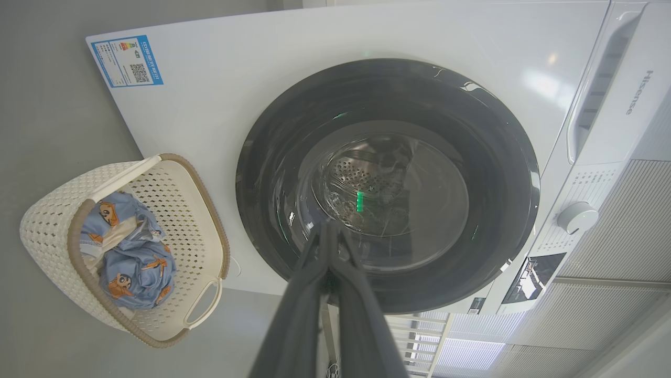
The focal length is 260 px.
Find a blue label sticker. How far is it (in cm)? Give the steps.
Location: (124, 54)
Edges: (123, 38), (130, 85)
Apparent size = √((130 - 123)² + (85 - 38)²) = 48 px
Real size ≈ 6.3 cm
Distance = focal length · real size / apparent size = 260 · 6.3 / 48 = 34.1 cm
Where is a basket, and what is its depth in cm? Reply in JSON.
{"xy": [161, 179], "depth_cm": 44.1}
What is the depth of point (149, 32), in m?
0.330
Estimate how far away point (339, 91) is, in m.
0.313
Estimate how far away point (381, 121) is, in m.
0.350
